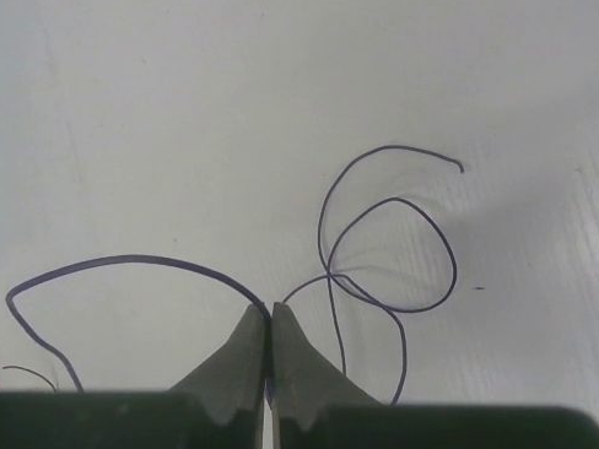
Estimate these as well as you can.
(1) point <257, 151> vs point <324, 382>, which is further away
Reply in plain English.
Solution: Looking at point <257, 151> and point <324, 382>, the one further back is point <257, 151>.
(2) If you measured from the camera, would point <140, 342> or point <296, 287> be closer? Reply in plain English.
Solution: Point <140, 342> and point <296, 287> differ in depth, and the closer of them is point <296, 287>.
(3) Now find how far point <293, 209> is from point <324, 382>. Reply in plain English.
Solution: As the crow flies, point <324, 382> to point <293, 209> is 25.4cm.
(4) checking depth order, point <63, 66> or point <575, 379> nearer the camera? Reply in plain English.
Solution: In the depth comparison of point <63, 66> and point <575, 379>, the closer one is point <575, 379>.
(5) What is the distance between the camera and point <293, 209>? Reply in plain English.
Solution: The photo places point <293, 209> at a depth of 33.3cm.
